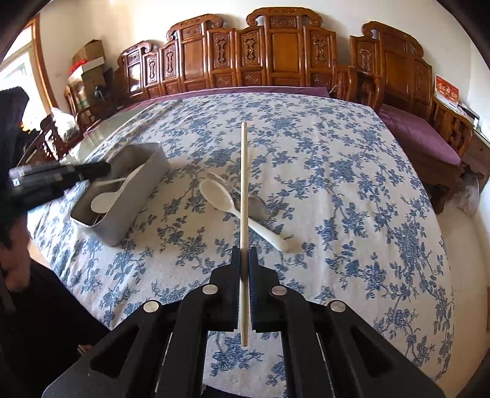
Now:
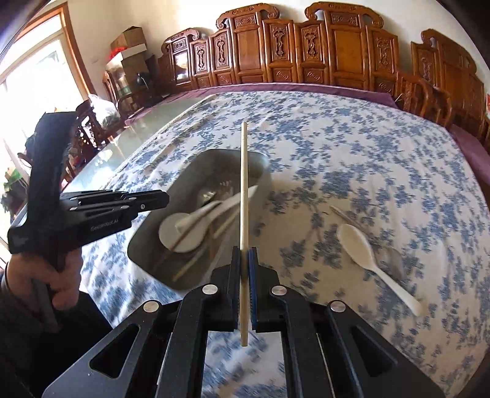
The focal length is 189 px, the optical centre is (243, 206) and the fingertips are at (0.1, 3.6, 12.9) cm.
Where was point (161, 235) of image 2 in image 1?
[93, 207]
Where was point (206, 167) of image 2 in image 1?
[128, 161]
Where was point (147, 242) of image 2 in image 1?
[85, 213]
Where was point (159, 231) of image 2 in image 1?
[91, 203]
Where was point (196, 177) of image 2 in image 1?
[119, 169]
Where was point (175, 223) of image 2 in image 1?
[105, 198]
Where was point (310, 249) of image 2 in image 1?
[184, 202]
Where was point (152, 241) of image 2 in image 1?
[88, 211]
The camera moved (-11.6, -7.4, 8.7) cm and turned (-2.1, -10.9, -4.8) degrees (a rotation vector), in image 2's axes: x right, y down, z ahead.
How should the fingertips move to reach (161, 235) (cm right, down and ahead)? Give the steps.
Match in image 1: (93, 207)
Lens distortion: too large to triangulate
Depth by eye ≈ 22.3 cm
Right of the camera ≈ -10.5 cm
Down from the camera ≈ 3.7 cm
Offset = (right, down, depth) - fingertips = (-10.5, 3.7, 22.3) - (0.1, 3.6, 12.9) = (-10.6, 0.1, 9.4) cm
Would the fingertips close on that exact spot? no
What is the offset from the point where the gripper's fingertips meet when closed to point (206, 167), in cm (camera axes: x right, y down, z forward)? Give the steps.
Match in image 1: (128, 161)
Lens distortion: too large to triangulate
Depth by eye ≈ 30.9 cm
Right of the camera ≈ -6.2 cm
Down from the camera ≈ -6.7 cm
Offset = (right, down, depth) - fingertips = (-6.2, -6.7, 30.9) - (0.1, 3.6, 12.9) = (-6.3, -10.3, 18.0) cm
Would the fingertips close on that exact spot? no
